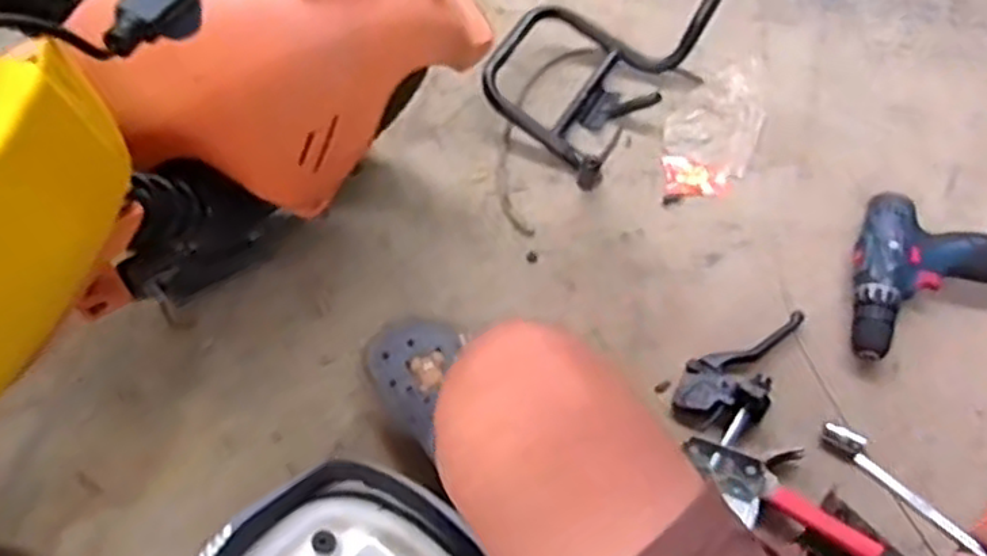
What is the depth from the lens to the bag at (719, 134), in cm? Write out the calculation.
Opposite edges: (718, 71), (717, 195)
Physical size across the line of sight ~ 14.8 cm
Size in pixels = sqrt((718 - 717)**2 + (195 - 71)**2) = 124 px
Focal length ~ 830 px
Distance from the camera = focal length * physical size / size in pixels = 830 * 14.8 / 124 = 99.1 cm
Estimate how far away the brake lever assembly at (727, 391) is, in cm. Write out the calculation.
Opposite edges: (793, 311), (743, 436)
Physical size across the line of sight ~ 13.5 cm
Size in pixels = sqrt((793 - 743)**2 + (436 - 311)**2) = 135 px
Distance from the camera = focal length * physical size / size in pixels = 830 * 13.5 / 135 = 83.0 cm
